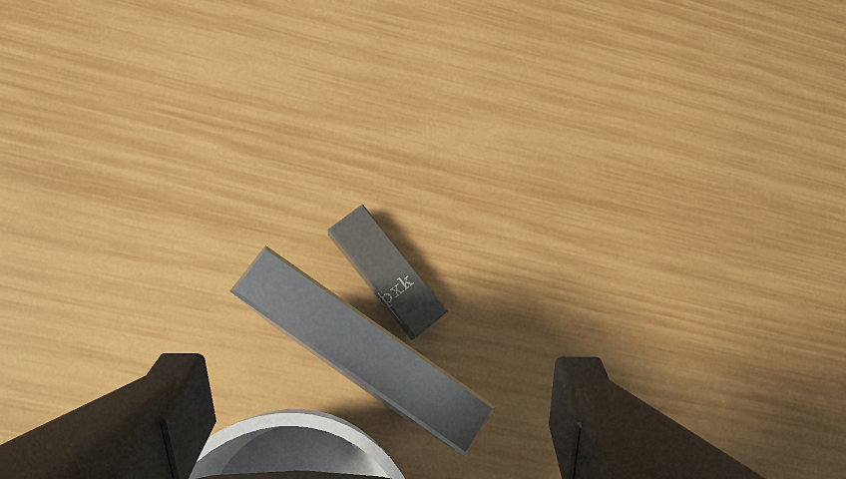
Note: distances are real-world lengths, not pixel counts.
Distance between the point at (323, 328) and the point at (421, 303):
9.3 centimetres
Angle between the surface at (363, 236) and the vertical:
90 deg
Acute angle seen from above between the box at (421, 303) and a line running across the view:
51 deg
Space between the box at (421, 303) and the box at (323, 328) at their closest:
1.2 centimetres
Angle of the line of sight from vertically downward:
15 deg
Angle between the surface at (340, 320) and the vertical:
90 deg
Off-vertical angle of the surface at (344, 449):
89 deg
